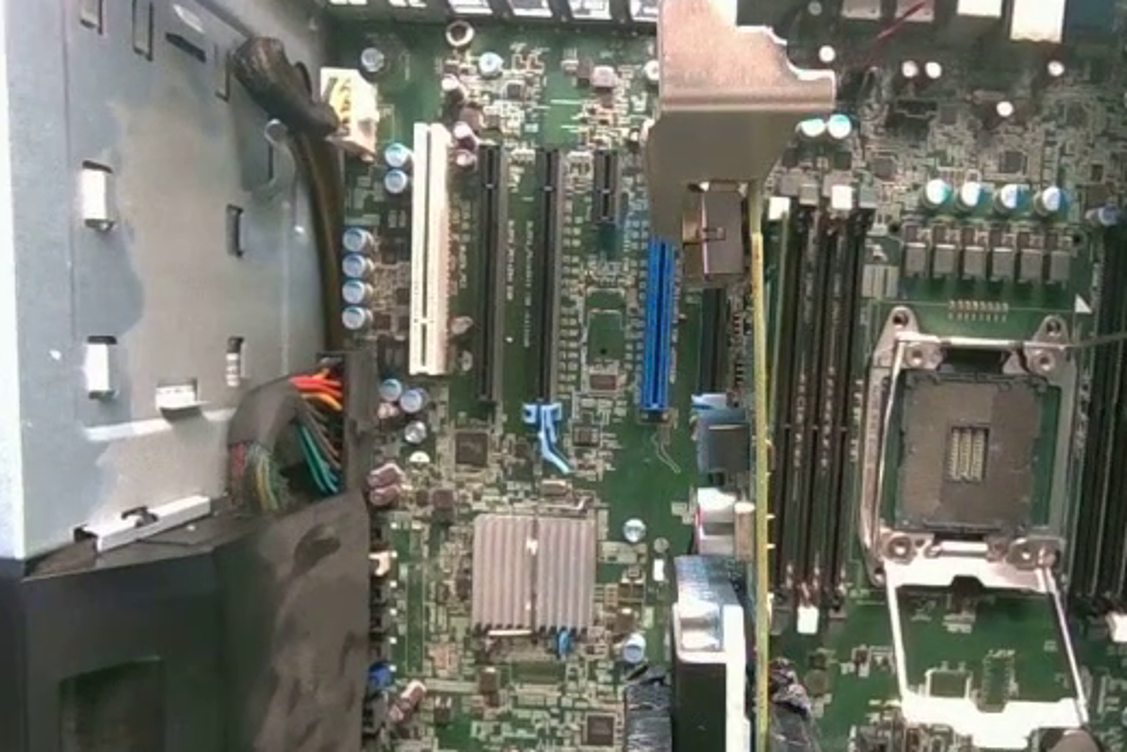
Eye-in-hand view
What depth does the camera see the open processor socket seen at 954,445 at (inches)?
Its depth is about 12.3 inches.
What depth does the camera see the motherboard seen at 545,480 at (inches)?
Its depth is about 12.4 inches.
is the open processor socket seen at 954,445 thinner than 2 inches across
no
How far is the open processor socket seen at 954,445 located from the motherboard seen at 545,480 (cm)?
Somewhere around 15.1 centimetres.
